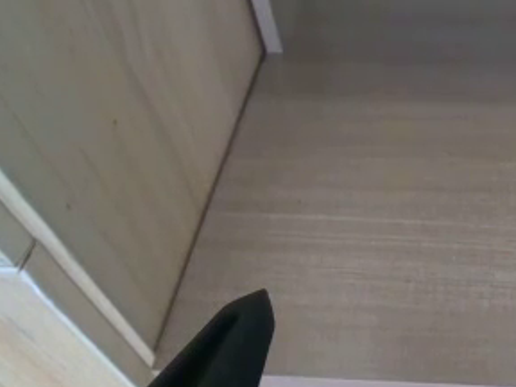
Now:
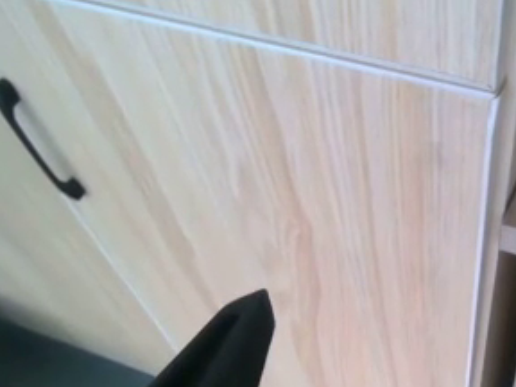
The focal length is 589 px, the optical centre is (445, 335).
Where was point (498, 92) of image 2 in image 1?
[23, 262]
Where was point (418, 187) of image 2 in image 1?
[25, 358]
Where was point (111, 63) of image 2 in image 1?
out of view
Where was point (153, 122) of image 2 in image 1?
out of view
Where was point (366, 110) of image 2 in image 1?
out of view
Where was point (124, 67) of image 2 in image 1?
out of view
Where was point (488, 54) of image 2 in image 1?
out of view
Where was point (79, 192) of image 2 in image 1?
out of view
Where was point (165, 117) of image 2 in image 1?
out of view
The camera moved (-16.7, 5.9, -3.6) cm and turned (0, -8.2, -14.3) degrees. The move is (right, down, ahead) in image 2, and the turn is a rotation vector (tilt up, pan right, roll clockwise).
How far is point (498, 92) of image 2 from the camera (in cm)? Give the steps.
Match in image 1: (23, 262)
Lens distortion: too large to triangulate
Estimated depth: about 32.0 cm
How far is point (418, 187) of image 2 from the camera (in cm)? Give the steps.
Match in image 1: (25, 358)
Lens distortion: too large to triangulate
Estimated depth: about 39.2 cm
